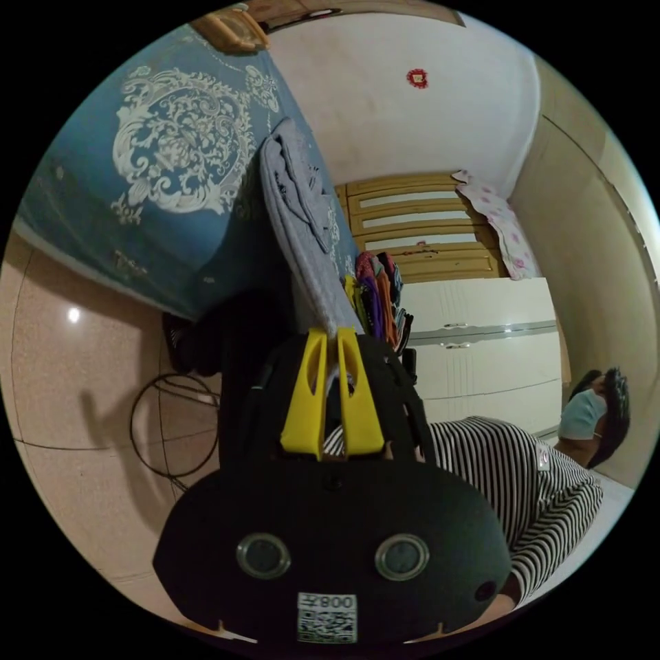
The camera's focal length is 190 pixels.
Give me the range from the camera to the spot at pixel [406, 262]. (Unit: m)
2.399 m

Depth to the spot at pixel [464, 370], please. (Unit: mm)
1875 mm

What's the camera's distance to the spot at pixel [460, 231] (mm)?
2217 mm

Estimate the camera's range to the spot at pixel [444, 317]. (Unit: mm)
2039 mm

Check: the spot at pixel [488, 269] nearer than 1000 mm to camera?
no

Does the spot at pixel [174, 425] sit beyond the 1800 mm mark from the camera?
no

